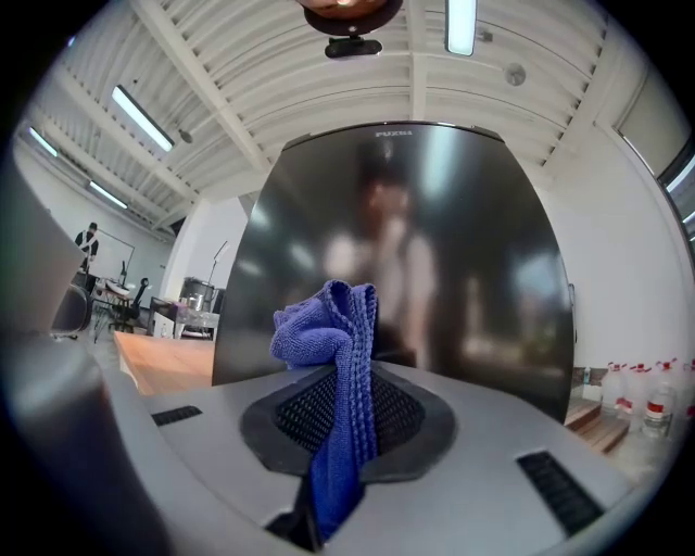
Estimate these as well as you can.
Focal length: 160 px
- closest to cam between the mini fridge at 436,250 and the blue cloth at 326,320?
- the blue cloth
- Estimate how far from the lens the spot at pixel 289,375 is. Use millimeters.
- 77 mm
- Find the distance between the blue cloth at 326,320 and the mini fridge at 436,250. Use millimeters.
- 104 mm
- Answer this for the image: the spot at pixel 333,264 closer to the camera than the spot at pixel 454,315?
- no
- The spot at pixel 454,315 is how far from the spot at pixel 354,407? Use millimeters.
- 93 mm
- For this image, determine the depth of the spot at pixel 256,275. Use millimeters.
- 159 mm
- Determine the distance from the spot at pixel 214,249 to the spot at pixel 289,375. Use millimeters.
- 3884 mm
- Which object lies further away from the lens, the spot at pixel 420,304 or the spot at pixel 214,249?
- the spot at pixel 214,249
